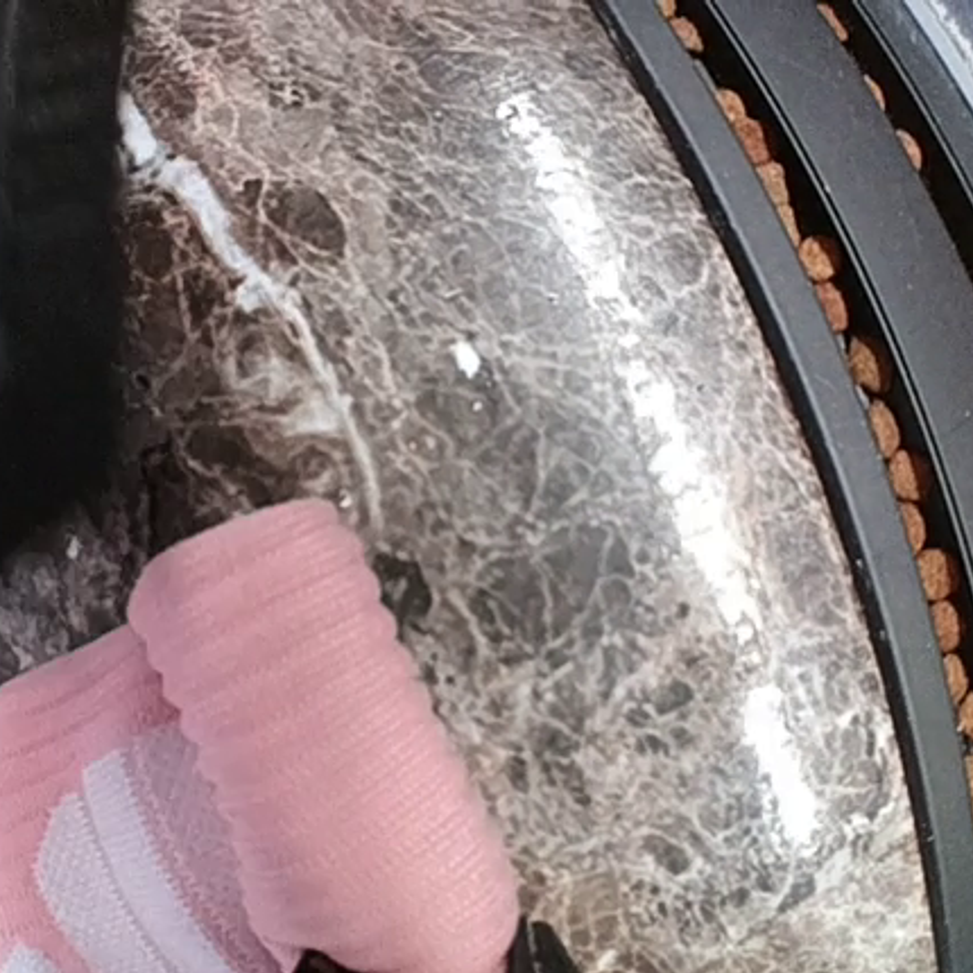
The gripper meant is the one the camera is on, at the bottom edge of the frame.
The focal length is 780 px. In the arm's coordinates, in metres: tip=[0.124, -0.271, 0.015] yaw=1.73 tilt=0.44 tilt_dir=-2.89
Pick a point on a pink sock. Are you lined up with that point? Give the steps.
Pink sock: pixel (62, 876)
Where the gripper would land: (437, 957)
Error right in the image: about -0.056 m
Error up in the image: about 0.006 m
Image right, in the arm's axes = (cos(yaw), sin(yaw)) = (cos(1.73), sin(1.73)) = (-0.159, 0.987)
Image up, in the arm's axes = (-sin(yaw), cos(yaw)) = (-0.987, -0.159)
Move = error right * image right + error up * image up = -0.056 * (-0.159, 0.987) + 0.006 * (-0.987, -0.159) = (0.003, -0.056) m
Target = tip + move = (0.124, -0.271) + (0.003, -0.056) = (0.127, -0.327) m
Length of the move = sqrt(0.003^2 + (-0.056)^2) = 0.056 m
Lined up (within 0.02 m)? 0.056 >= 0.02, so no
